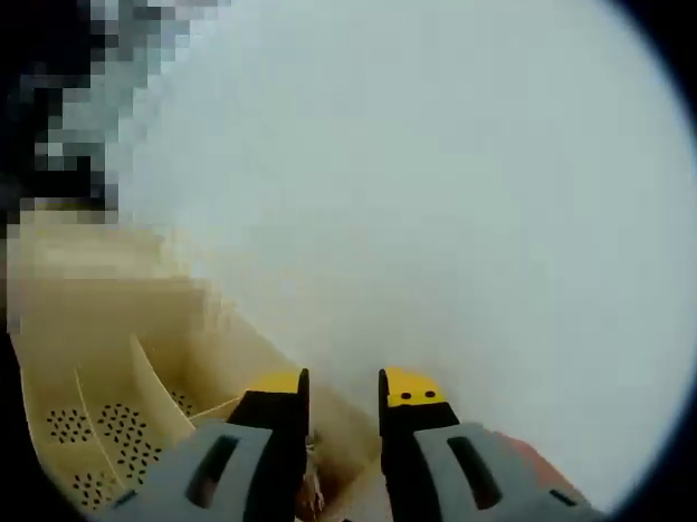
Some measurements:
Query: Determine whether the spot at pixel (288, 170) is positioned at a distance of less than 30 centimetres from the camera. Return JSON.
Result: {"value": true}
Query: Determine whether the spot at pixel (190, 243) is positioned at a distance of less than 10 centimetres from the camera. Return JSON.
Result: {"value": false}
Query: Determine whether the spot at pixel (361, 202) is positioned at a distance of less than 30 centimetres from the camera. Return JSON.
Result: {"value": true}
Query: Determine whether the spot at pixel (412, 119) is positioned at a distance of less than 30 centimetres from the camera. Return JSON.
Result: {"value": true}
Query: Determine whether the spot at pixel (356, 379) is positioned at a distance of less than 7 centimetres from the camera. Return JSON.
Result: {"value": false}
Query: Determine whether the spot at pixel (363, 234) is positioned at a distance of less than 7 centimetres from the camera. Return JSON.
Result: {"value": false}
